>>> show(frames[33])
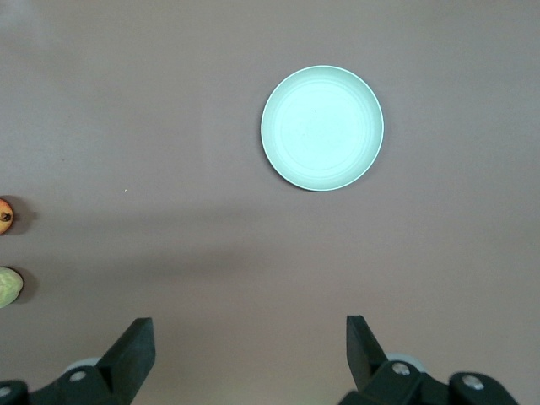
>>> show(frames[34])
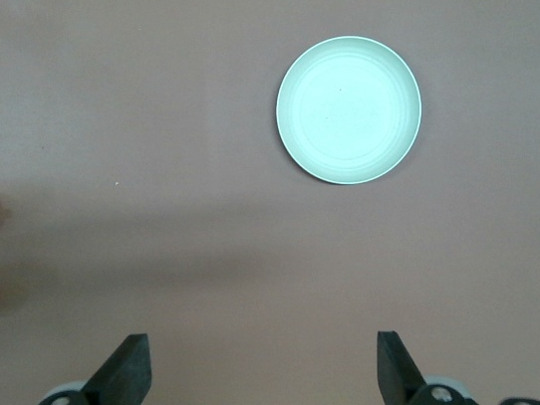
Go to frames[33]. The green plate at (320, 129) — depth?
61.6 cm
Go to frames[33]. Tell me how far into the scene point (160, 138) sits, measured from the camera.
61.7 cm
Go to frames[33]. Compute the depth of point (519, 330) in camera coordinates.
68.1 cm
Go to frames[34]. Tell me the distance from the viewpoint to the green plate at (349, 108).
60.9 cm
